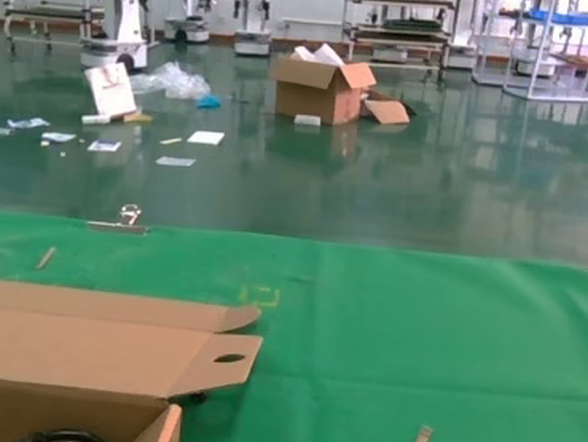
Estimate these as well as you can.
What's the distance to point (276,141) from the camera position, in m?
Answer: approximately 3.761 meters
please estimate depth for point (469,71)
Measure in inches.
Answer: approximately 219.3 inches
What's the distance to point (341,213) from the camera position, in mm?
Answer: approximately 2906 millimeters
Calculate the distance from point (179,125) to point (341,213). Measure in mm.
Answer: approximately 1516 millimeters
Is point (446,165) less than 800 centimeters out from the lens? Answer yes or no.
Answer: yes
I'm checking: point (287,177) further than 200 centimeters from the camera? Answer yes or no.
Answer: yes
